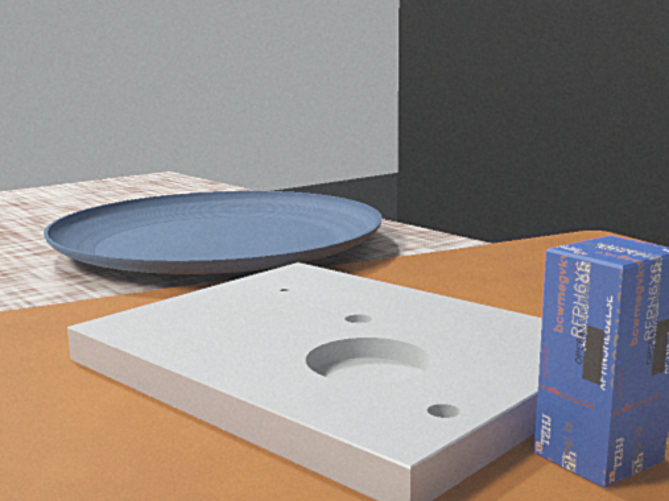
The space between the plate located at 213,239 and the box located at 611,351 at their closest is 20 cm.
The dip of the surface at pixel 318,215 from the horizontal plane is 19°.
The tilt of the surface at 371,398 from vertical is 90°.
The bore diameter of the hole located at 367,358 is 4 cm.
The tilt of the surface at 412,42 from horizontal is 90°.
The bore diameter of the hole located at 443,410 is 1 cm.
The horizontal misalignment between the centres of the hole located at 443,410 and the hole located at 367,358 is 5 cm.
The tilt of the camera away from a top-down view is 76°.
